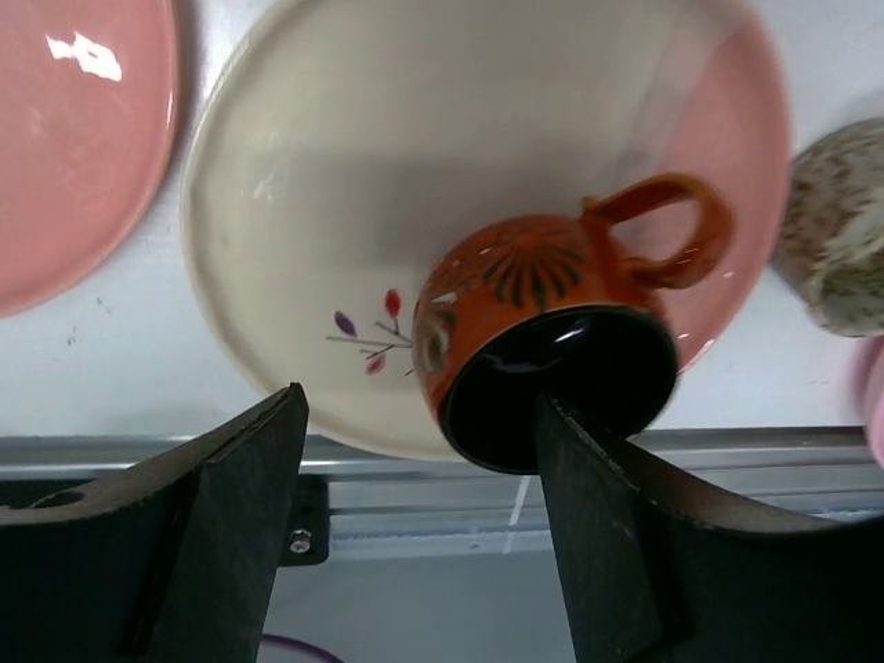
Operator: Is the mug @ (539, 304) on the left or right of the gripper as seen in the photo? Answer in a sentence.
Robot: The side of the gripper that the mug @ (539, 304) is on is the right.
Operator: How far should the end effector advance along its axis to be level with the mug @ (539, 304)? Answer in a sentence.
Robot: Only counting the approach direction, the mug @ (539, 304) is forward of the fingertip plane by 1.5 centimetres.
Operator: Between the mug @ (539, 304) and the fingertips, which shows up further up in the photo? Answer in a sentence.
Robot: In the photo, the mug @ (539, 304) appears further up.
